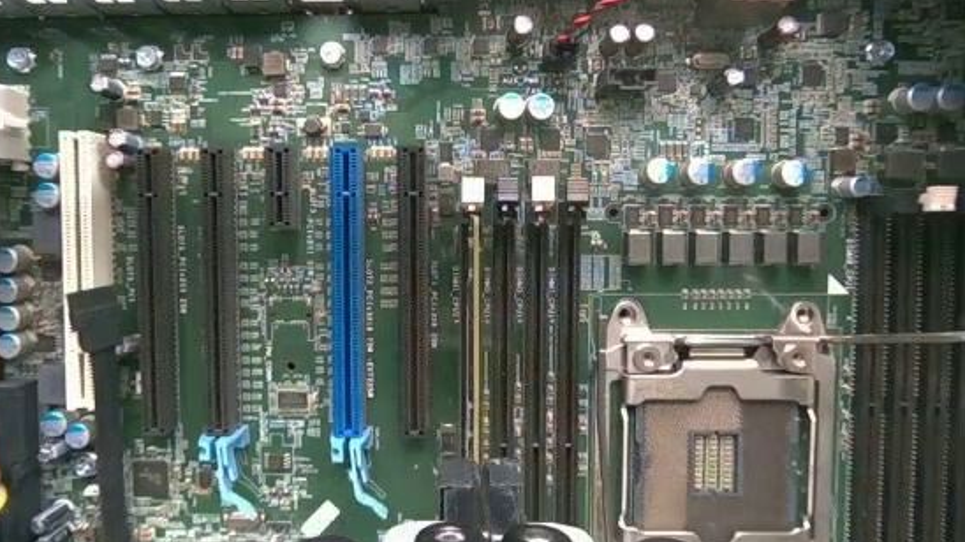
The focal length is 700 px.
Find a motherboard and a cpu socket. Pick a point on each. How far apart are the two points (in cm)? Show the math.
Motherboard: at (400, 247), depth: about 21.6 cm
Cpu socket: at (724, 446), depth: about 21.8 cm
Offset across the image: about 12.0 cm
Depth offset = 21.8 - 21.6 = 0.2 cm
Total distance = sqrt(offset across the image^2 + depth offset^2) = sqrt(12.0^2 + 0.2^2) = 12.0 cm
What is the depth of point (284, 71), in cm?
21.6
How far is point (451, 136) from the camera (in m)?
0.218
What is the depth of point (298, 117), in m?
0.219
